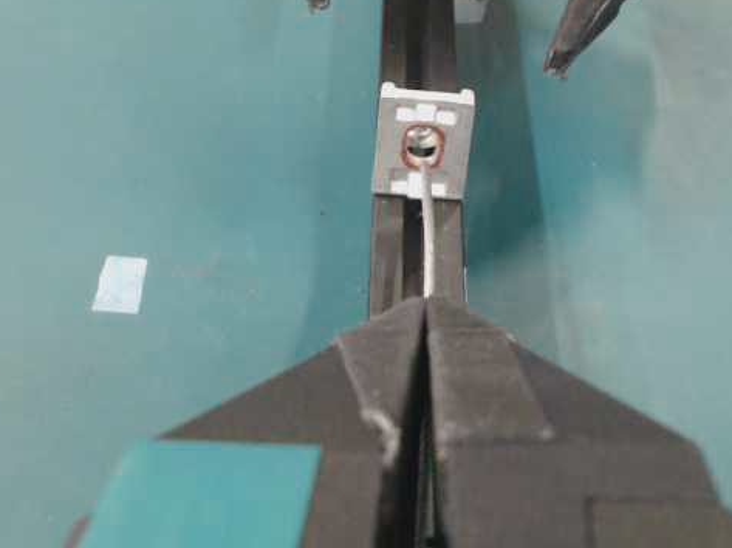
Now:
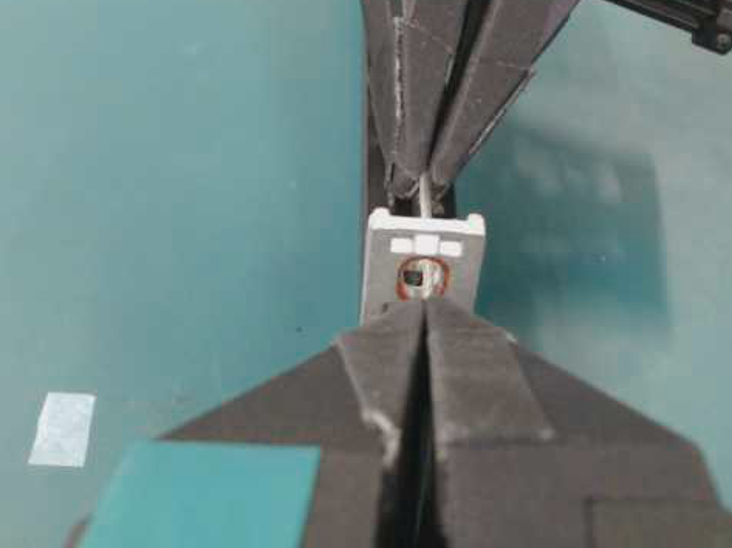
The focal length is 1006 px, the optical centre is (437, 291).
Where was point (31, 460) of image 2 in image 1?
[94, 307]
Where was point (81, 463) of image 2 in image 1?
[136, 312]
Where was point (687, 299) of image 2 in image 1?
[675, 184]
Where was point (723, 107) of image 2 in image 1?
[718, 19]
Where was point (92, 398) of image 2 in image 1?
[144, 261]
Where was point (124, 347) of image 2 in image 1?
[171, 220]
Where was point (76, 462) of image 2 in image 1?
[132, 310]
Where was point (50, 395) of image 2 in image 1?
[109, 258]
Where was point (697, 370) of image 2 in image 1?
[680, 243]
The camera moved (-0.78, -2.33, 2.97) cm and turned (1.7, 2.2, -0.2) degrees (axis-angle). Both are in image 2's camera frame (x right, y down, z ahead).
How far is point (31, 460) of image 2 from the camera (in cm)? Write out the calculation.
In image 1: (94, 307)
Lens distortion: small
Corrected for the turn = (94, 307) rotated by (-1.7, -2.2, 0.2) degrees = (50, 336)
Disparity in y = 336 - 460 = -124 px
Pixels from centre = 336 - 291 = 45 px
Depth = (focal length × move down - pixels from centre × move ahead) / disparity = (1006 × (-2.33) - 45 × 2.97) / (-124) = (-2343.98 - 133.65) / (-124) = -2477.63 / (-124) = 20.0 cm
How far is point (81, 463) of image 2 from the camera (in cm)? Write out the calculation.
In image 1: (136, 312)
Lens distortion: small
Corrected for the turn = (136, 312) rotated by (-1.7, -2.2, 0.2) degrees = (93, 341)
Disparity in y = 341 - 463 = -122 px
Pixels from centre = 341 - 291 = 50 px
Depth = (focal length × move down - pixels from centre × move ahead) / disparity = (1006 × (-2.33) - 50 × 2.97) / (-122) = (-2343.98 - 148.5) / (-122) = -2492.48 / (-122) = 20.4 cm
